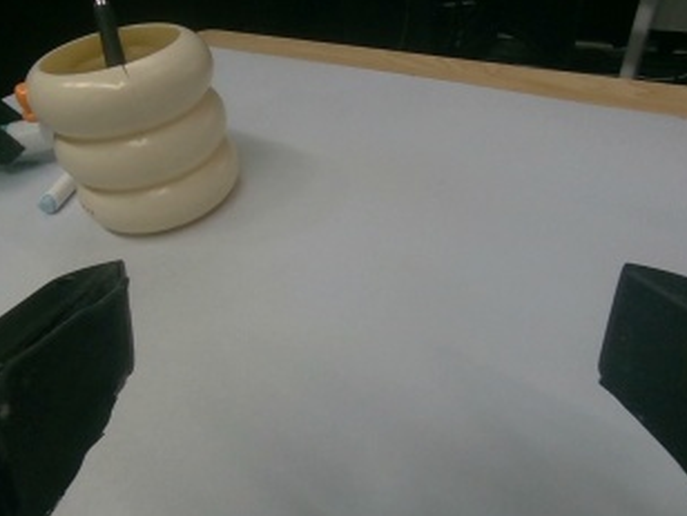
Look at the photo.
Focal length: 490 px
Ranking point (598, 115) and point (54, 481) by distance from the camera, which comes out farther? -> point (598, 115)
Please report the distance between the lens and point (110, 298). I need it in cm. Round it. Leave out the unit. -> 7
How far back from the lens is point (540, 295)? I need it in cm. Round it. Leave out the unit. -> 23
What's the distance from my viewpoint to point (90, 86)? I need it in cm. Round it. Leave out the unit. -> 23
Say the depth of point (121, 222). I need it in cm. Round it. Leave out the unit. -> 28
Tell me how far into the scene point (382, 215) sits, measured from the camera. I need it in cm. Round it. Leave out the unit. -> 28
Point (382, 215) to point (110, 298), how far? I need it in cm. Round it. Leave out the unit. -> 22
